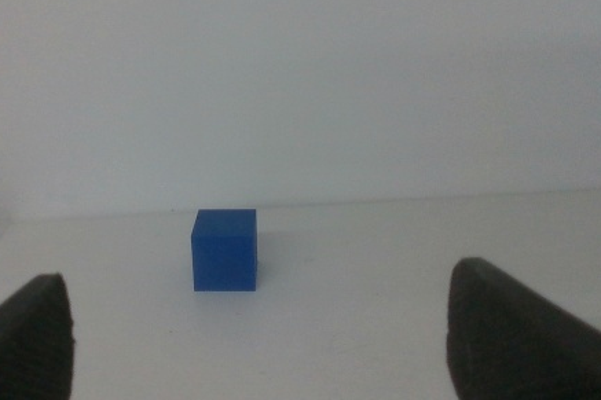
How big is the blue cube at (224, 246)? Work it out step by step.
True size ≈ 7.0 cm
Endpoints: (224, 209), (224, 292)
Size in pixels = 292 - 209 = 83 px
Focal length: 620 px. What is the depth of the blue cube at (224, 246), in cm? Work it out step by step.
Depth = focal length × true size / size in pixels = 620 × 7.0 / 83 = 52.3 cm
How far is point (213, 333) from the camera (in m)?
0.466
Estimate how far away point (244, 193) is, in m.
0.667
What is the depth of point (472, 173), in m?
0.669
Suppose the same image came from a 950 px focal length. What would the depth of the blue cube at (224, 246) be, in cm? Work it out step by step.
Depth = focal length × true size / size in pixels = 950 × 7.0 / 83 = 80.1 cm
